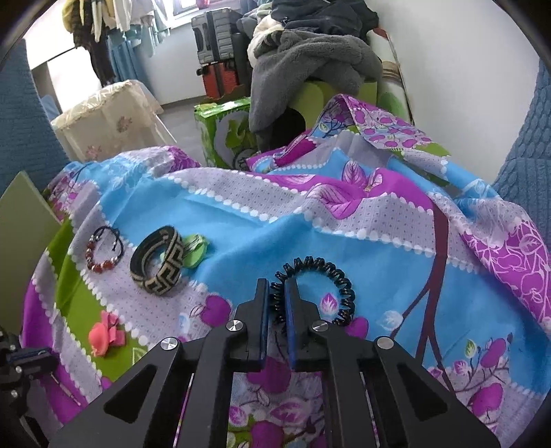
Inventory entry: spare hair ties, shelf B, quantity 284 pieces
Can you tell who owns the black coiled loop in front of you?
No, I can't tell who owns it from the photo.
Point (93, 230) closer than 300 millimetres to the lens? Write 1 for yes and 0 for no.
1
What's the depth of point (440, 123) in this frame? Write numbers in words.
two hundred ninety-two millimetres
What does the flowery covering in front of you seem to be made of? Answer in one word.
Fabric
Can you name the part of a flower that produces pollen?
The anther, on the stamen
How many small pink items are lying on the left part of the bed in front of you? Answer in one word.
One
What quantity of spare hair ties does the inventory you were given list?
284 pieces
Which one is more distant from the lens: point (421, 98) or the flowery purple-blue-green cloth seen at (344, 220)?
point (421, 98)
